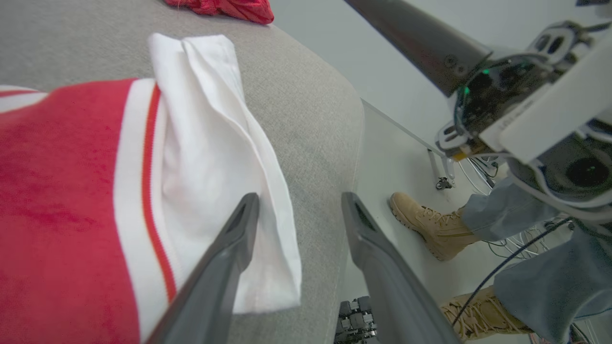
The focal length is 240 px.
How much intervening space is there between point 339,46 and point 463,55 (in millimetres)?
1129

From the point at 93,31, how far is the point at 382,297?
0.278 metres

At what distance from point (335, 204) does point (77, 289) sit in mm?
171

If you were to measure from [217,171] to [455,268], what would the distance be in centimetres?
106.3

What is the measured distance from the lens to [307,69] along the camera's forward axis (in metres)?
0.358

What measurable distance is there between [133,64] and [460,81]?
22.4 centimetres

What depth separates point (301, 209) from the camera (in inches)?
7.26

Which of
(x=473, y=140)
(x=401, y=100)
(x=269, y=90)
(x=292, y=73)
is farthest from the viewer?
(x=401, y=100)

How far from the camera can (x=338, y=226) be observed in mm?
199

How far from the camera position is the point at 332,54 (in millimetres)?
1128

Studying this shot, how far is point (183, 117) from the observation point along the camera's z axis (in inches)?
4.44

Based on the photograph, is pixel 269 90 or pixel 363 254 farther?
pixel 269 90

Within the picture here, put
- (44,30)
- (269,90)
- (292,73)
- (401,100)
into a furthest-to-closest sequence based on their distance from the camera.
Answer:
(401,100) → (292,73) → (269,90) → (44,30)

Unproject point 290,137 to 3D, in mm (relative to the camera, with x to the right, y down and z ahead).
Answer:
(-14, -28, 233)

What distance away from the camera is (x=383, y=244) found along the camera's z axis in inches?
2.94

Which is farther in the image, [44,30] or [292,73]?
[292,73]

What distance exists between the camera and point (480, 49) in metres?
0.086

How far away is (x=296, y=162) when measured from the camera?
215mm

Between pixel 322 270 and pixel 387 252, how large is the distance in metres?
0.107

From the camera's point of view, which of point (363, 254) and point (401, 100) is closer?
point (363, 254)

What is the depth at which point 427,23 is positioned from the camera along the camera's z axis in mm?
90

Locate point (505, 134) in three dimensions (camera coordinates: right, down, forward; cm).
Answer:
(7.5, -1.2, 8.6)

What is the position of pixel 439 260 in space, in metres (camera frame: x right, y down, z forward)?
(0.508, 0.355, 0.880)
